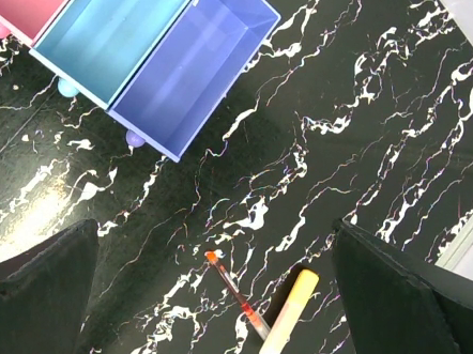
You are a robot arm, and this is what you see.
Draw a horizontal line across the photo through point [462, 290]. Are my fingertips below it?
No.

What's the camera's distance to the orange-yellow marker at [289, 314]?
The orange-yellow marker at [289, 314] has a depth from the camera of 0.495 metres.

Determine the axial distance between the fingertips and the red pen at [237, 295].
In the gripper's forward direction, the gap from the tips to the red pen at [237, 295] measures 0.122 metres.

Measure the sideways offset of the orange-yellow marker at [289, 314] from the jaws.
Measured left/right from the fingertips, the orange-yellow marker at [289, 314] sits 0.089 metres to the right.

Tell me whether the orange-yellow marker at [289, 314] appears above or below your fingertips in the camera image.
In the camera image, the orange-yellow marker at [289, 314] is below the fingertips.

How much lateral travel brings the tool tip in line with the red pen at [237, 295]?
Measured sideways from the fingers, the position of the red pen at [237, 295] is 0.026 metres to the right.

